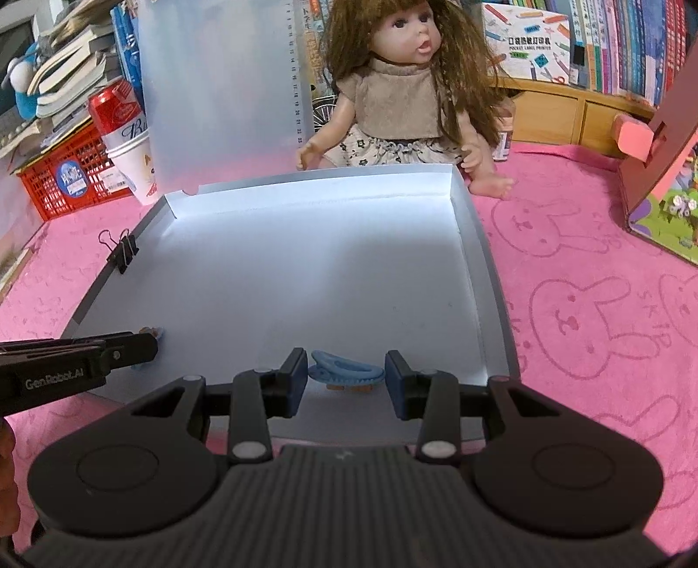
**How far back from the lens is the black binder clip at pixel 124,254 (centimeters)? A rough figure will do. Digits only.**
25

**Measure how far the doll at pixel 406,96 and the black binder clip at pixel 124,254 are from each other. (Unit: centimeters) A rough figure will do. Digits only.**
30

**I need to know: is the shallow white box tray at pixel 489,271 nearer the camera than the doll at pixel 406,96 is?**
yes

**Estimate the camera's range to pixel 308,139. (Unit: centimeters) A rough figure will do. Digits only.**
32

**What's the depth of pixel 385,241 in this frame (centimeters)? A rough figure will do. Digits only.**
24

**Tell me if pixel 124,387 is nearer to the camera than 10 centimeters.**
no

